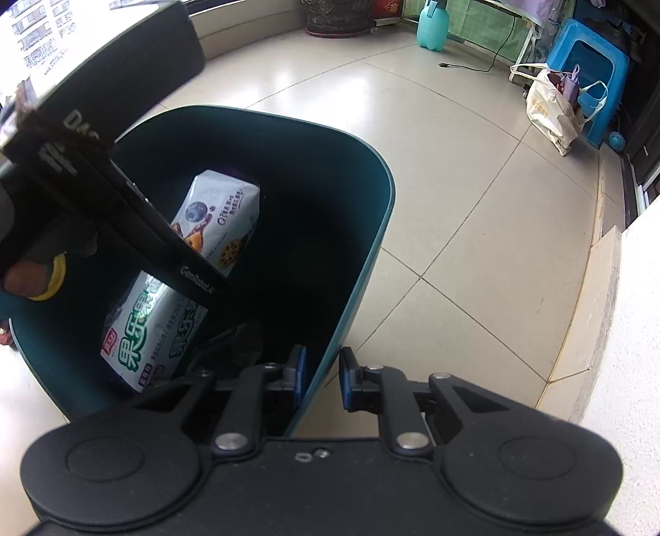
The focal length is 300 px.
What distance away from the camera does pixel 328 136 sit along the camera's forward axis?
0.553ft

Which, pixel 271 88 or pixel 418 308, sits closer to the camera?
pixel 418 308

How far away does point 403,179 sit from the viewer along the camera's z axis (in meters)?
0.544

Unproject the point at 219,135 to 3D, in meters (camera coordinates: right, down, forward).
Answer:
(-0.078, -0.111, 0.199)

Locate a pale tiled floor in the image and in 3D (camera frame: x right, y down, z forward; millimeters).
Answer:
[453,164], at (274, -257, 576)

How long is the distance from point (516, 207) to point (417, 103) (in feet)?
1.267

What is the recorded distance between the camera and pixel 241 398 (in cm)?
7.6

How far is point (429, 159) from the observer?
1.894 ft

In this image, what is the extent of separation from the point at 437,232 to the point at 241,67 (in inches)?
32.34

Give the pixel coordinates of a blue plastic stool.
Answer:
[594,74]

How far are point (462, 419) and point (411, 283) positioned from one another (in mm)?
399

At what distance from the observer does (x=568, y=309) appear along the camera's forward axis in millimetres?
431

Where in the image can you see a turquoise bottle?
[431, 24]

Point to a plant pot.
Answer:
(336, 16)

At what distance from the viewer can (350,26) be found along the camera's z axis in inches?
35.37

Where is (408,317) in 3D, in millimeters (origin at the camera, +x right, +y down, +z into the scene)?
(119, 45, 424)

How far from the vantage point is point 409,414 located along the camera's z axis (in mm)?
69

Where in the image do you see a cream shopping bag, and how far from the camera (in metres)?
(551, 111), 0.597 metres

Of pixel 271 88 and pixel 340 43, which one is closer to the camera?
pixel 271 88

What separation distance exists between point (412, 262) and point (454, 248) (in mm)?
83

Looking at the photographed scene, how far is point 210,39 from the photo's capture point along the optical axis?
776 mm

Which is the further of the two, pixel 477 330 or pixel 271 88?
pixel 271 88
